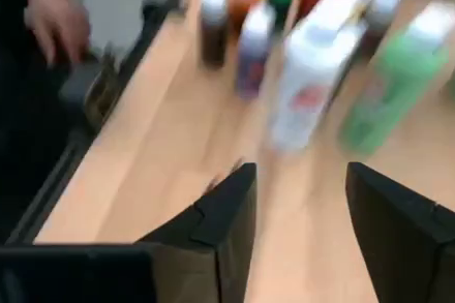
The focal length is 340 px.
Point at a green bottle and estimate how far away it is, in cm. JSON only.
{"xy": [407, 64], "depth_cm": 26.5}
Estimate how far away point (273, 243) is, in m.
0.294
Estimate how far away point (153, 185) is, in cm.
31.0
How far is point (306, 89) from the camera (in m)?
0.273
